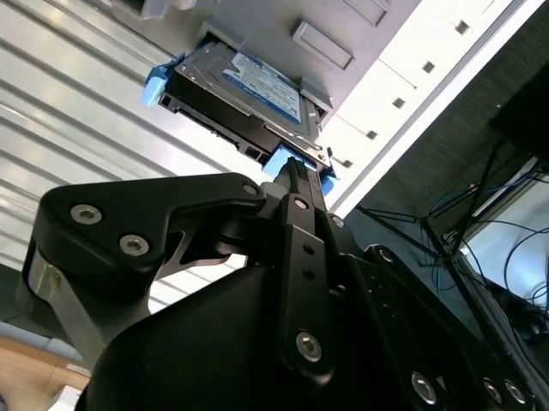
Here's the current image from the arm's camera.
Which is at a greater distance from the camera, the spot at pixel (229, 44) or the disk located at (250, 90)? the spot at pixel (229, 44)
When you look at this picture and think about how far things are from the camera, which would you say is nearer, the spot at pixel (310, 80) or the spot at pixel (459, 270)? the spot at pixel (310, 80)
i need the depth for the spot at pixel (220, 373)
Give it in centimeters. 5.9 cm
If you measured from the camera, would the spot at pixel (189, 91) or the spot at pixel (406, 250) be closer? the spot at pixel (189, 91)
